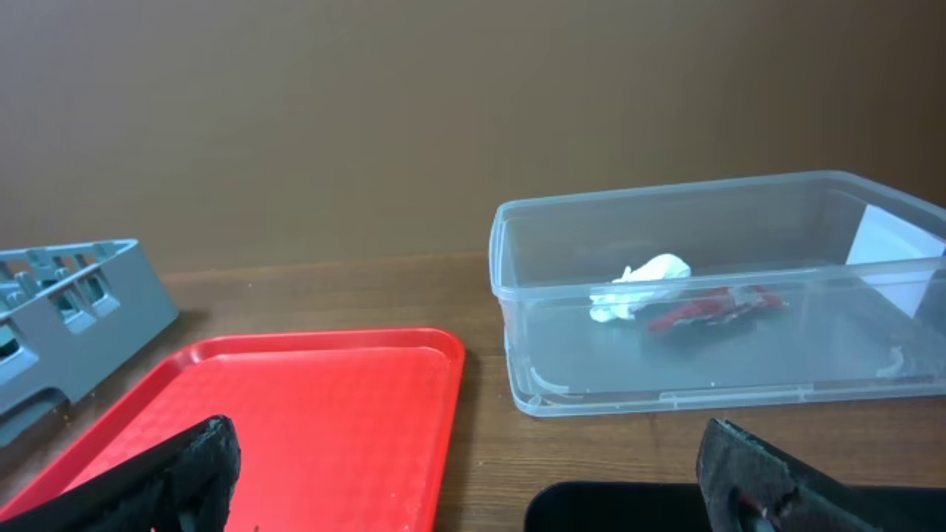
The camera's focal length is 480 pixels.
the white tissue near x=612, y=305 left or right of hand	right
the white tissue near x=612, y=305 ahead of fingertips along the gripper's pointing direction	19.8 centimeters
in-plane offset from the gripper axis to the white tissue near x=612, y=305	right 9.1 centimeters; down 8.0 centimeters
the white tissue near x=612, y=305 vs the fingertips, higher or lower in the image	higher
